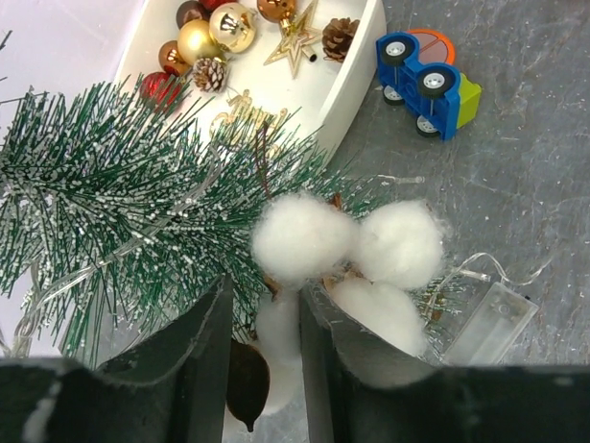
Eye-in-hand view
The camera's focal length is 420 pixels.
Suppose the lens is sharp at the distance of the gold star. Is the boll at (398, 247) blurry from being behind the focus or in front of the focus? Format: JSON
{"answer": "in front of the focus"}

In the camera view, which side of the boll, right or left, faces toward the gripper? Format: JSON
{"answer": "left"}

If a divider is placed between the boll and the gold star, on which side of it in the image does the boll end up, right or left? Format: JSON
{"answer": "right"}

If this scene were split into depth-ordered layers for compositing, would the layer for the gold star sit above the layer for the boll? Format: JSON
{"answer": "no"}

